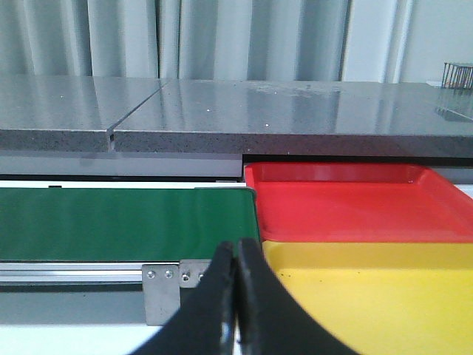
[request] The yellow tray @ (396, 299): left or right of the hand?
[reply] right
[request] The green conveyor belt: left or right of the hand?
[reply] left
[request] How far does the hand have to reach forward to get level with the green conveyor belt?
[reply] 23.4 centimeters
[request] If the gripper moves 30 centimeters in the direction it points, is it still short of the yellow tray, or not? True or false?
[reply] false
